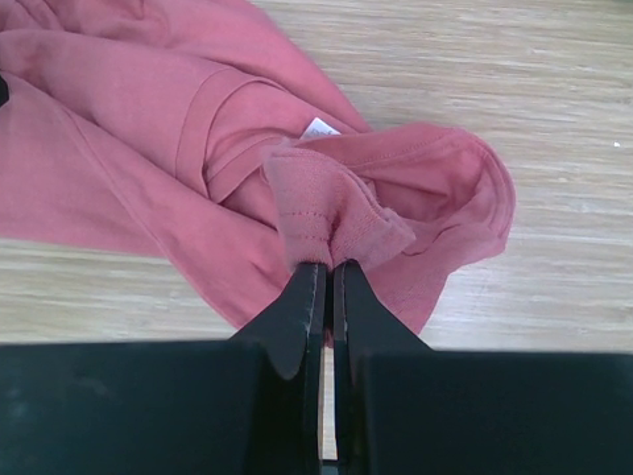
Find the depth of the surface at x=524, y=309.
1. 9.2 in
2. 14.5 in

2

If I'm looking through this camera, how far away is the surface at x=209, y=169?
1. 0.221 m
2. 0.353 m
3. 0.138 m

2

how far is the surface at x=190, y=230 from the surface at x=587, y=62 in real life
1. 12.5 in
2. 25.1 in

1

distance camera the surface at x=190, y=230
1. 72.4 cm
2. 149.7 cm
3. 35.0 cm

3

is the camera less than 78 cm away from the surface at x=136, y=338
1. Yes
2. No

1

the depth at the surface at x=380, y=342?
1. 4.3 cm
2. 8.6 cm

2

